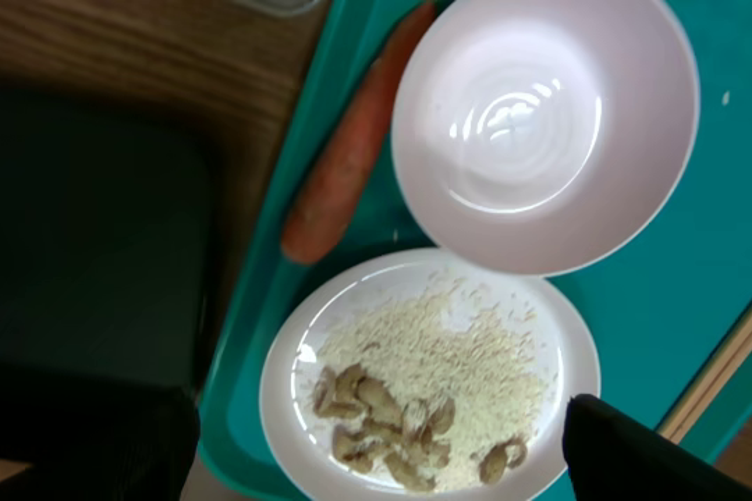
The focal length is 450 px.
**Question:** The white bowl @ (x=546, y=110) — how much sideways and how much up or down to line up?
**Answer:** right: 3.1 inches; up: 1.5 inches

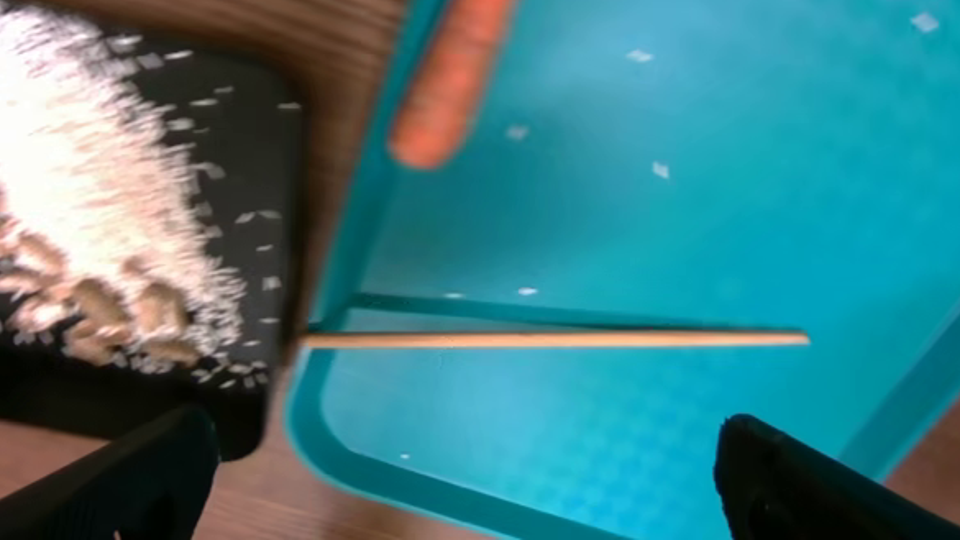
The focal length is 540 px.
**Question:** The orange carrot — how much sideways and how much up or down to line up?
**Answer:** left: 0.3 inches; up: 1.4 inches

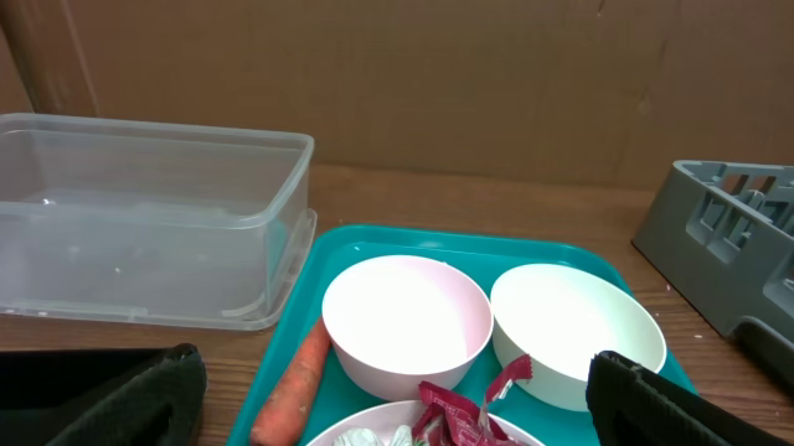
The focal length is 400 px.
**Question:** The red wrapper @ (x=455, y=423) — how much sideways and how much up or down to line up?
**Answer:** right: 1.3 inches; down: 4.8 inches

